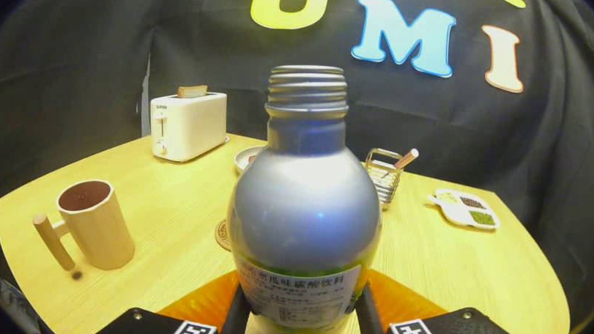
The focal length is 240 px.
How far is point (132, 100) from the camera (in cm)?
92.6
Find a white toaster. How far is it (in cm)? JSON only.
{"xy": [187, 119], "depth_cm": 50.9}
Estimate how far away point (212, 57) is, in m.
0.791
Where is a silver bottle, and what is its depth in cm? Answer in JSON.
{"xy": [305, 213], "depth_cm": 7.4}
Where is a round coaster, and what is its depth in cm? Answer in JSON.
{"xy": [220, 228], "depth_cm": 32.7}
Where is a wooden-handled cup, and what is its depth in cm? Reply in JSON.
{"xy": [106, 228], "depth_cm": 19.2}
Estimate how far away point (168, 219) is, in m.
0.332
